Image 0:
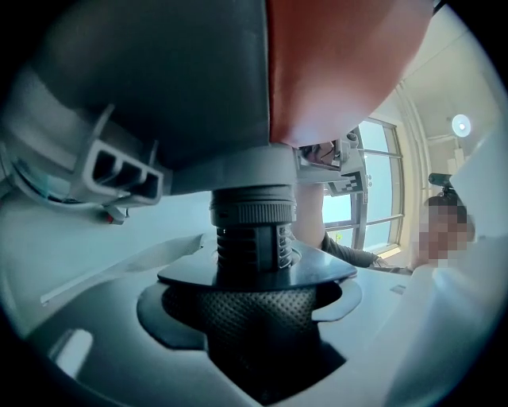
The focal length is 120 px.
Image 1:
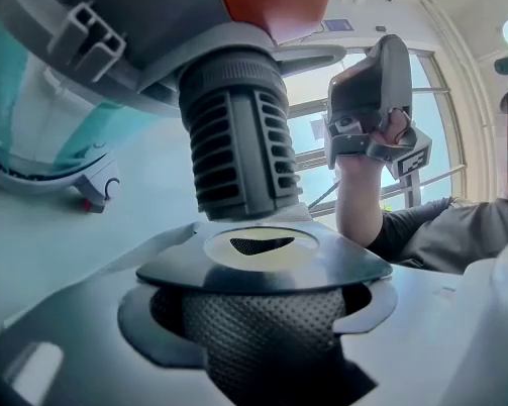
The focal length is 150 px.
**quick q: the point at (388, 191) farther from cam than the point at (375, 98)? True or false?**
true

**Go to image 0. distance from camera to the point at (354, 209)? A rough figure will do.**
approximately 2.1 m

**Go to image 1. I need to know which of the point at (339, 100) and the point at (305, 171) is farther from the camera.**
the point at (305, 171)

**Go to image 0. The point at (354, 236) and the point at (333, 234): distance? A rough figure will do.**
approximately 0.6 m

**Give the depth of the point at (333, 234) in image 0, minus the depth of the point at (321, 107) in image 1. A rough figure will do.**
0.4 m

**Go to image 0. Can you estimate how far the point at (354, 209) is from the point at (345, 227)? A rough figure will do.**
approximately 0.4 m

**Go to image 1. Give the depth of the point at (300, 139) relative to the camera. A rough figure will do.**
approximately 2.0 m

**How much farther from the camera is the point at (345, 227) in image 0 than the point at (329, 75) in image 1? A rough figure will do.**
0.4 m

